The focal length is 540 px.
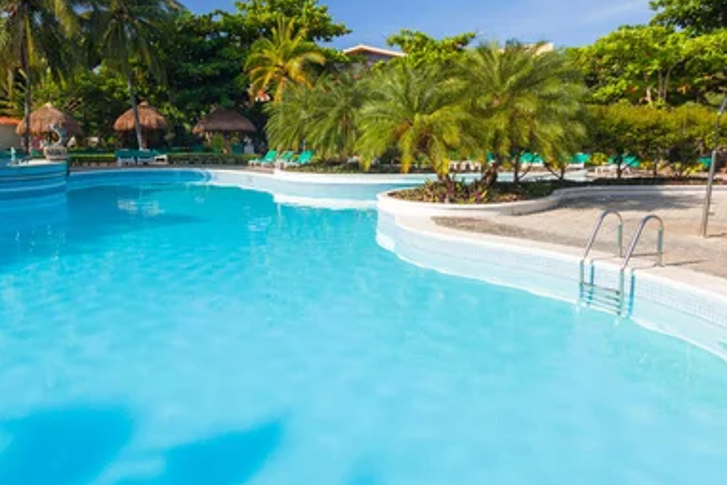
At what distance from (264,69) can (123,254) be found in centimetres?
2013

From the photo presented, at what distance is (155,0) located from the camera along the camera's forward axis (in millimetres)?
25770

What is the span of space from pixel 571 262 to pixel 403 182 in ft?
38.6

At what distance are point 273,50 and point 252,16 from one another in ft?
14.8

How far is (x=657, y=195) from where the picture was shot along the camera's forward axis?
16.7m

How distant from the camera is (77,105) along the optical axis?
99.6 ft

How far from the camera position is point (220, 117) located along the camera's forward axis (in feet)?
98.2

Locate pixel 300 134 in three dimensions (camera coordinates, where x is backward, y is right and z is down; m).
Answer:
(-21.22, -2.56, -4.32)

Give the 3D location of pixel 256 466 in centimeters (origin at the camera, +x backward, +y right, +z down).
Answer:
(-396, -80, 164)

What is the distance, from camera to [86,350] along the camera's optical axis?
558 centimetres

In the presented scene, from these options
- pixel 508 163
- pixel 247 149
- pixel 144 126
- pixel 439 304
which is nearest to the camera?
pixel 439 304

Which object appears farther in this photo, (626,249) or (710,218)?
(710,218)

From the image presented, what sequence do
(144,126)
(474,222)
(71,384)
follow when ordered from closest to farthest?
(71,384) → (474,222) → (144,126)

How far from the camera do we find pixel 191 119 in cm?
3078

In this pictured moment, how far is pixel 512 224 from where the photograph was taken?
11.2 m

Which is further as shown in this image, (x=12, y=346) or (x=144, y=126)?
(x=144, y=126)

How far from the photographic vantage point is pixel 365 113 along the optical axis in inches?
513

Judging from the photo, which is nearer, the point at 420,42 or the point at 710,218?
the point at 710,218

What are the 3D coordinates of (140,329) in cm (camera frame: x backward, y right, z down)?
(-620, -268, 104)

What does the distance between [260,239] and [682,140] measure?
44.4ft

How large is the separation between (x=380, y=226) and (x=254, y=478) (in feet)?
30.4

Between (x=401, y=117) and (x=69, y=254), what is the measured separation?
7.77m

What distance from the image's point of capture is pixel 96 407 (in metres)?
4.51
